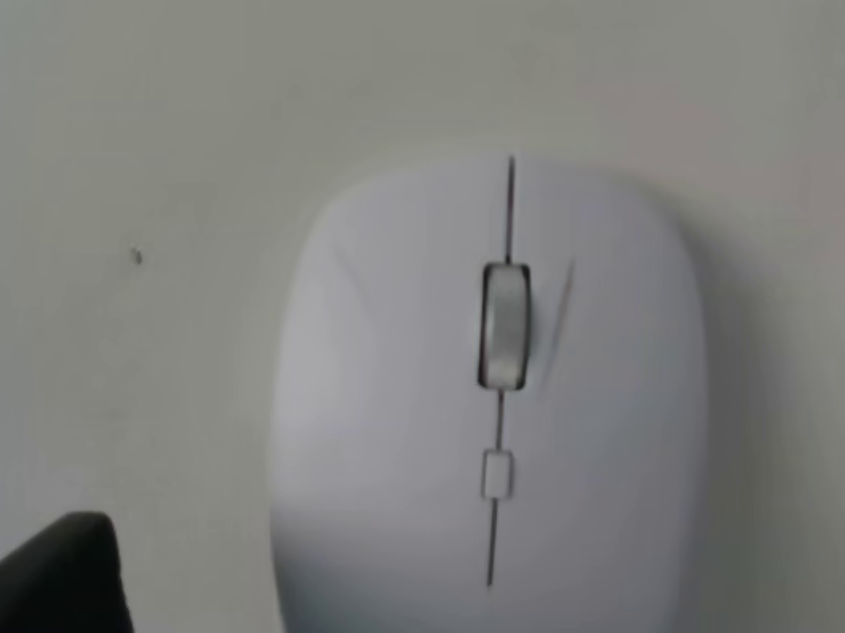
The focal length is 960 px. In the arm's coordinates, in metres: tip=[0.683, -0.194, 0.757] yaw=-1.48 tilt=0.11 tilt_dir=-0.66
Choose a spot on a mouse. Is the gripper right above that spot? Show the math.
Mouse: pixel (491, 424)
Where the gripper would land: (497, 478)
Gap right in the picture ≈ 0.000 m
Gap up in the picture ≈ 0.007 m
Picture right, in the arm's axes = (cos(yaw), sin(yaw)) = (cos(-1.48), sin(-1.48)) = (0.091, -0.996)
Picture up, in the arm's axes = (-sin(yaw), cos(yaw)) = (0.996, 0.091)
Move = gap right × picture right + gap up × picture up = 0.000 × (0.091, -0.996) + 0.007 × (0.996, 0.091) = (0.007, 0.001) m
New position = tip + move = (0.683, -0.194) + (0.007, 0.001) = (0.690, -0.193) m
Distance to move = √(0.007² + 0.001²) = 0.007 m
Lined up (within 0.02 m)? 0.007 < 0.02, so yes
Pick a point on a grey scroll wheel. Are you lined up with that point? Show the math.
Grey scroll wheel: pixel (505, 325)
Where the gripper would land: (497, 478)
Gap right in the picture ≈ 0.002 m
Gap up in the picture ≈ 0.020 m
Picture right, in the arm's axes = (cos(yaw), sin(yaw)) = (cos(-1.48), sin(-1.48)) = (0.091, -0.996)
Picture up, in the arm's axes = (-sin(yaw), cos(yaw)) = (0.996, 0.091)
Move = gap right × picture right + gap up × picture up = 0.002 × (0.091, -0.996) + 0.020 × (0.996, 0.091) = (0.020, 0.000) m
New position = tip + move = (0.683, -0.194) + (0.020, 0.000) = (0.703, -0.194) m
Distance to move = √(0.020² + 0.000²) = 0.02000 m
Lined up (within 0.02 m)? 0.02000 ≥ 0.02, so no
